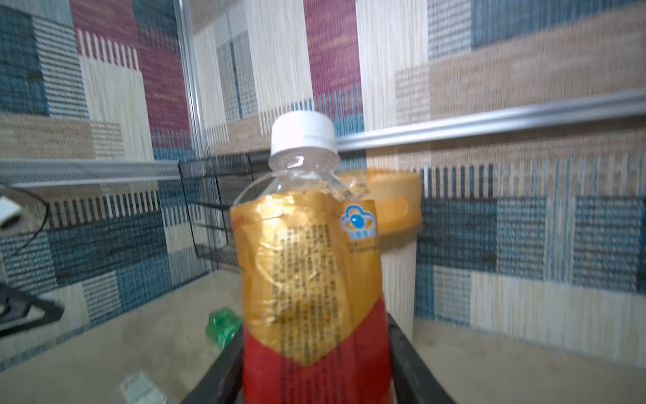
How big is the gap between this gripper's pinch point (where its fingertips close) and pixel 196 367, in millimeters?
464

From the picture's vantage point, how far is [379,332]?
3.03 inches

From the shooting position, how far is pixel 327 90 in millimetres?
566

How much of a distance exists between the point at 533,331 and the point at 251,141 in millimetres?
801

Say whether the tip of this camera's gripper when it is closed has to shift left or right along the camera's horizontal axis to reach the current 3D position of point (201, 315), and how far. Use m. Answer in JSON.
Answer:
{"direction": "left", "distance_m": 0.300}

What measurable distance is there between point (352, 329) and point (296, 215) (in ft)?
0.120

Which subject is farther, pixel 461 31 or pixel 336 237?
pixel 461 31

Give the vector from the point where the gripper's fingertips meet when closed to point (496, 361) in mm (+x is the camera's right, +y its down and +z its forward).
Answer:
(297, 204, 286)

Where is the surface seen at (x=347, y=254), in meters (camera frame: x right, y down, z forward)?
(0.009, 0.017, 0.076)

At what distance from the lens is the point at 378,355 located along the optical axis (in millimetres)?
74

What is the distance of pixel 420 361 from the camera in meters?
0.069

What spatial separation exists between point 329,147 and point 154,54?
94.1 cm

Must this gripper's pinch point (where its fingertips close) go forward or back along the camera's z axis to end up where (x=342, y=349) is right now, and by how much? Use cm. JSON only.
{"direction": "back", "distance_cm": 2.9}

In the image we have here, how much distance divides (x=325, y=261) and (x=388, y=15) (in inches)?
22.02

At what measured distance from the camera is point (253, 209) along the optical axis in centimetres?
7.5

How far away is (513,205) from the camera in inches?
16.45

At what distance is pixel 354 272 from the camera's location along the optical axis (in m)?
0.076

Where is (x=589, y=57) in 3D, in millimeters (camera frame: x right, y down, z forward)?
(404, -198, 341)

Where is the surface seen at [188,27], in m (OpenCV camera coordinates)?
(-0.458, -0.566, 0.799)

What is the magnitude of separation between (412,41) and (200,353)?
719 mm

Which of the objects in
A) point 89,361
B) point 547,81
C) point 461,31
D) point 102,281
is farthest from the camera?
point 102,281

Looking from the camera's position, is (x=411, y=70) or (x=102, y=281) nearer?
(x=411, y=70)

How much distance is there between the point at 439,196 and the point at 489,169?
9.7cm

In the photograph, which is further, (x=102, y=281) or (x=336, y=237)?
(x=102, y=281)

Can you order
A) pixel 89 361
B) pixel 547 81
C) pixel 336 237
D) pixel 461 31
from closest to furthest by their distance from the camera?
pixel 336 237 < pixel 547 81 < pixel 461 31 < pixel 89 361

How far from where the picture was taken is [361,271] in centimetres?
7.8

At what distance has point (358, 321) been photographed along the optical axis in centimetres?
7.1
